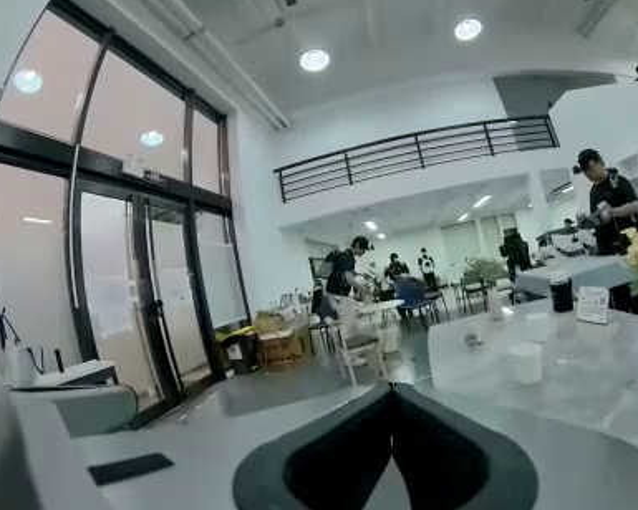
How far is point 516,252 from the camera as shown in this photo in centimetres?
311.7

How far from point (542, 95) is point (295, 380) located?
23.556 ft

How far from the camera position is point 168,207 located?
10.902 ft

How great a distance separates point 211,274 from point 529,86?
7.318 meters

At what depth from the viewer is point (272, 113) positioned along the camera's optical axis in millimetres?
5144

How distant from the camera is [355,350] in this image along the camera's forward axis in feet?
7.064

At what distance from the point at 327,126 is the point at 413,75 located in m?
2.174

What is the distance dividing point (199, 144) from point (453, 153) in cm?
459.5

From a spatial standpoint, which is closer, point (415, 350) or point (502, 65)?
point (415, 350)

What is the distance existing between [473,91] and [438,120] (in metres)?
1.117

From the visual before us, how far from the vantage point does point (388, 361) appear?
2646 mm

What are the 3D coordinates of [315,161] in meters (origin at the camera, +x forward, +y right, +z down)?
(5.309, -0.125, -1.997)

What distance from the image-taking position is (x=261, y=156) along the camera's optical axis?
5126 millimetres

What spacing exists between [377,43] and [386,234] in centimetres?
415.1

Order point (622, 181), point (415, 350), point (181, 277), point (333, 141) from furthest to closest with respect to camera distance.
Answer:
point (333, 141) → point (181, 277) → point (415, 350) → point (622, 181)

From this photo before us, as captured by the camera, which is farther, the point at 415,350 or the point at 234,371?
the point at 234,371

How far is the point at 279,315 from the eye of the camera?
4061mm

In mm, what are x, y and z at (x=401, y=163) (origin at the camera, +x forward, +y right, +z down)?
(4585, 1557, -1844)

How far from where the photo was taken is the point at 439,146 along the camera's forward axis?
4.331 m

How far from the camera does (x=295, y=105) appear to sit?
5292mm

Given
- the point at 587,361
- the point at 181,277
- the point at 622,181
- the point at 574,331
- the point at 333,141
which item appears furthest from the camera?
the point at 333,141

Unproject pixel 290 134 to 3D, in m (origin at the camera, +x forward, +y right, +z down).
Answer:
(5.596, -0.731, -2.719)

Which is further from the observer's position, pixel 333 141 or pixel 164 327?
pixel 333 141
